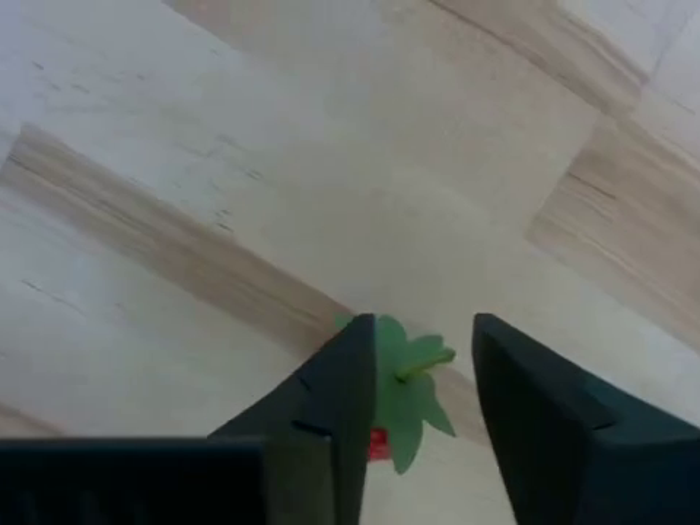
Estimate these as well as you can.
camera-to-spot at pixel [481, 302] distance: 137 mm
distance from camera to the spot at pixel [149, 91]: 127 mm
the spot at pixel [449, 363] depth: 142 mm
